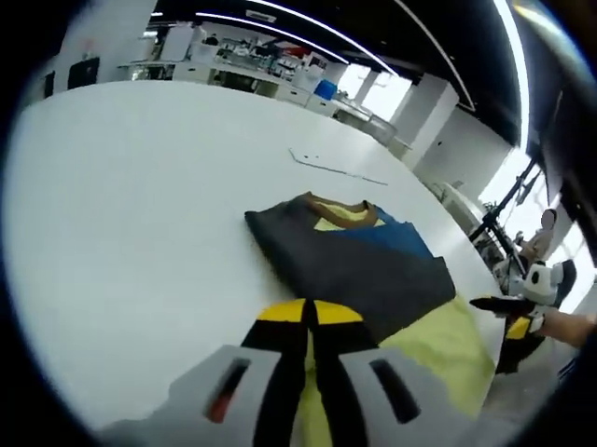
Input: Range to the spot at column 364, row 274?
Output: 208 millimetres
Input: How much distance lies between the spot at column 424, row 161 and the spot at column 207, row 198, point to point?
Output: 5368 millimetres
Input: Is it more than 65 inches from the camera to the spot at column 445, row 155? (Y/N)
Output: Y
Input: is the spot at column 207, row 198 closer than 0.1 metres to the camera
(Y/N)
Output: N
